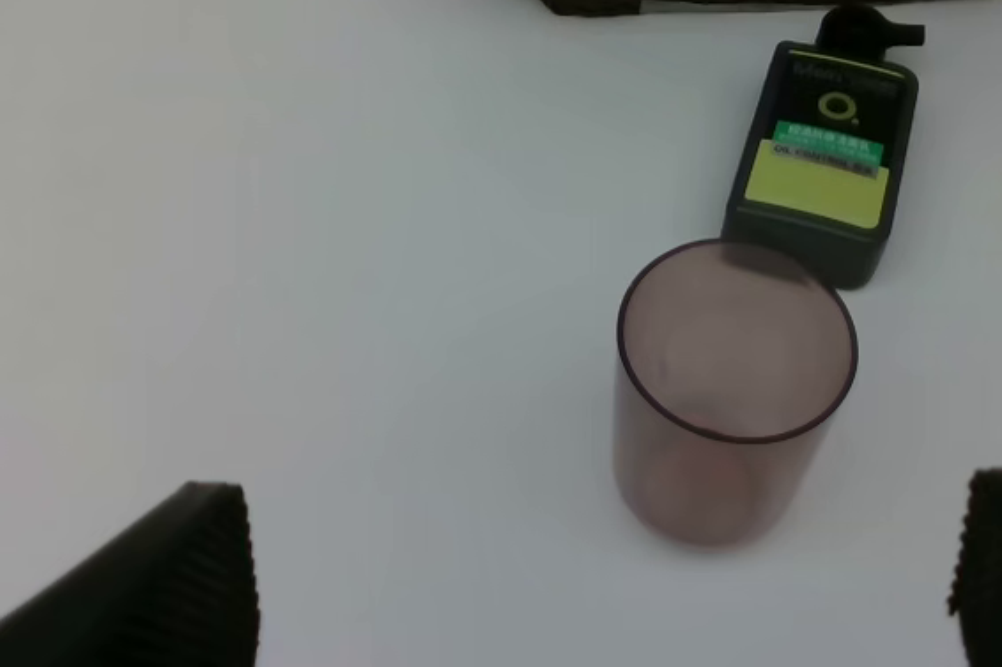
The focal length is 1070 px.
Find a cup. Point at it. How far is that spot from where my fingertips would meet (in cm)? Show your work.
Where the fingertips would meet: pixel (605, 511), depth ~ 12.4 cm
Cup: pixel (737, 344), depth ~ 36.1 cm
Forward = object depth - fingertip depth = 36.1 - 12.4 = 23.7 cm
Right of the fingertips ~ 5.1 cm
Down from the fingertips ~ 0.1 cm
Total distance = sqrt(forward**2 + right**2 + down**2) = sqrt(23.7**2 + 5.1**2 + 0.1**2) = 24.2 cm
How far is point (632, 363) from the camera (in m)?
0.332
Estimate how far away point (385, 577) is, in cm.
37.0
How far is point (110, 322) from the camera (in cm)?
42.7
